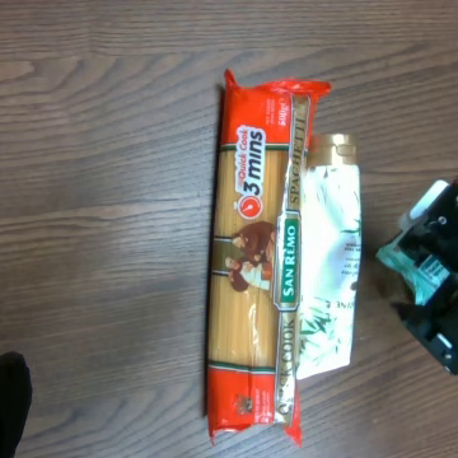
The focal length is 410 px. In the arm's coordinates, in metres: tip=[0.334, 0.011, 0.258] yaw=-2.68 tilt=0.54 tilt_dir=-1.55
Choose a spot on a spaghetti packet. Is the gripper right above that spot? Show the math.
Spaghetti packet: pixel (267, 108)
Spot straight below the gripper: (161, 275)
Error right in the picture ≈ 0.080 m
Error up in the picture ≈ 0.138 m
Picture right, in the arm's axes = (cos(yaw), sin(yaw)) = (cos(-2.68), sin(-2.68)) = (-0.895, -0.445)
Picture up, in the arm's axes = (-sin(yaw), cos(yaw)) = (0.445, -0.895)
Move = error right × picture right + error up × picture up = 0.080 × (-0.895, -0.445) + 0.138 × (0.445, -0.895) = (-0.010, -0.159) m
Goal = tip + move = (0.334, 0.011) + (-0.010, -0.159) = (0.324, -0.148) m
Distance to move = √((-0.010)² + (-0.159)²) = 0.159 m
Lined up (within 0.02 m)? 0.159 ≥ 0.02, so no
